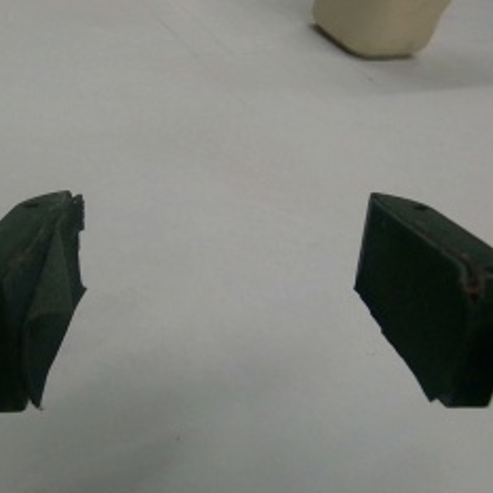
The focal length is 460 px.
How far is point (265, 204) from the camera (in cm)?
20.8
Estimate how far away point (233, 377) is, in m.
0.14
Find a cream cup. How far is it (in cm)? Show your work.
Position in the image: (381, 28)
Edges: (318, 29), (434, 29)
Apparent size = 434 - 318 = 116 px
True size ≈ 8.8 cm
Distance from the camera = focal length * true size / apparent size = 460 * 8.8 / 116 = 34.9 cm
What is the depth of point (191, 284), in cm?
16.8
